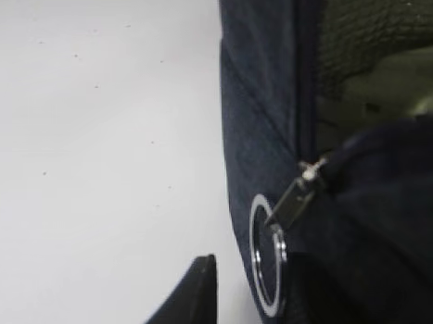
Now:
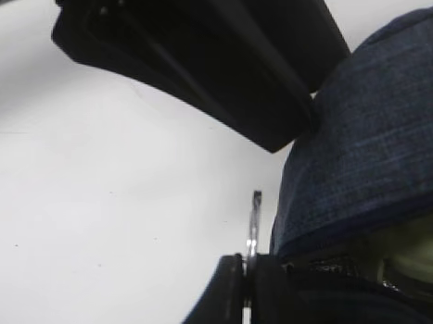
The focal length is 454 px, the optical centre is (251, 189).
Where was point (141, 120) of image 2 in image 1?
[30, 24]
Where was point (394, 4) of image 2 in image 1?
out of view
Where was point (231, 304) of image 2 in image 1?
on the gripper
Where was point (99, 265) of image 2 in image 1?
out of view
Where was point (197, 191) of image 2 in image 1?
[111, 102]
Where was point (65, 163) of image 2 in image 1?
out of view
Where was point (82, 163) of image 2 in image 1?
out of view
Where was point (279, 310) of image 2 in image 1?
on the gripper
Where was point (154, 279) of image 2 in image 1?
[45, 223]
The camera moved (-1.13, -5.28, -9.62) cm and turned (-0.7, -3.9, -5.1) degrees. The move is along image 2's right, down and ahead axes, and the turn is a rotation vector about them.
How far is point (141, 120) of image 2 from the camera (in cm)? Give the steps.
Match in image 1: (30, 24)
Lens distortion: small
Without the rotation = (30, 24) rotated by (0.7, 3.9, 5.1) degrees = (81, 5)
Disparity in y = 5 − 120 = -115 px
Pixels from centre = 5 − 189 = -184 px
Depth = (focal length × move down − pixels from centre × move ahead) ÷ disparity = (454 × (-5.28) − (-184) × (-9.62)) ÷ (-115) = (-2397.12 − 1770.08) ÷ (-115) = -4167.2 ÷ (-115) = 36.2 cm
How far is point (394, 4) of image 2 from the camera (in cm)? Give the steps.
Match in image 1: out of view, so can't triangulate
Estimated depth ≈ 42.9 cm
